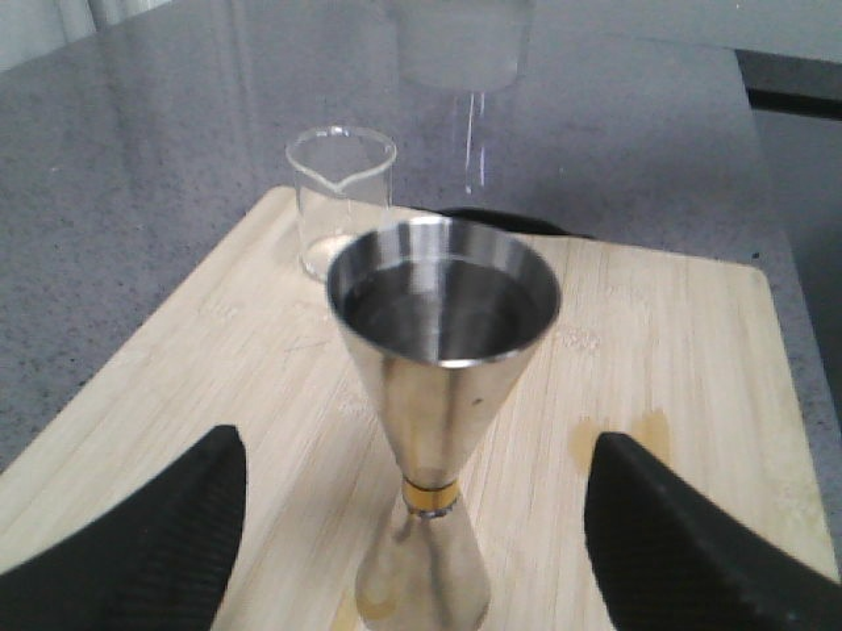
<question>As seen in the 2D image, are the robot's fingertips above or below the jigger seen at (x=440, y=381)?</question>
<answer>Below</answer>
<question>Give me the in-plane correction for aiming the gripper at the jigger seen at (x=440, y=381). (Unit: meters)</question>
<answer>Right by 0.004 metres, up by 0.014 metres</answer>
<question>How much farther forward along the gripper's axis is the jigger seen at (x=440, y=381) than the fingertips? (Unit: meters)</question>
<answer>0.008 metres</answer>
